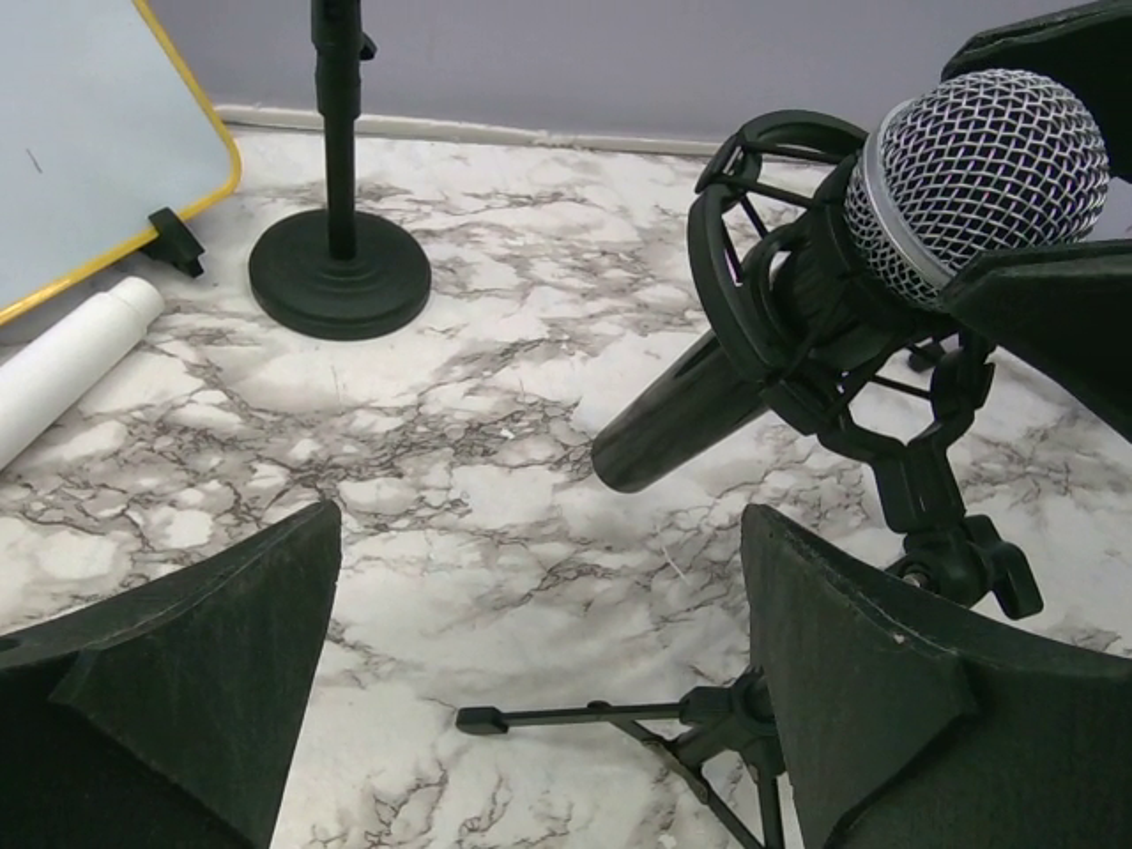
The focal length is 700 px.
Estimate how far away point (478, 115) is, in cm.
61.3
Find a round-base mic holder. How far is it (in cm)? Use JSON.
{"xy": [321, 296], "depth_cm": 41.8}
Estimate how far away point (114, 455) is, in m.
0.343
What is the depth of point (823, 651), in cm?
10.2
